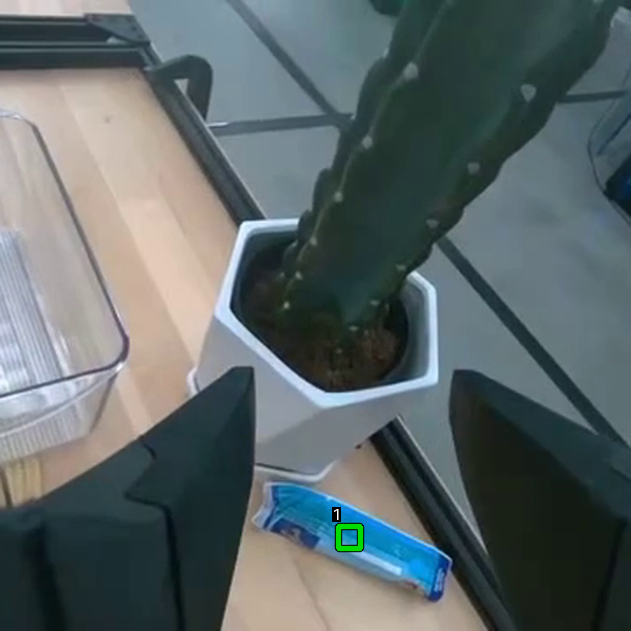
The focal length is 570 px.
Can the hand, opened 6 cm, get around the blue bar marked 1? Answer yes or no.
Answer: yes
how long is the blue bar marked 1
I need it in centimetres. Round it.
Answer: approx. 13 cm
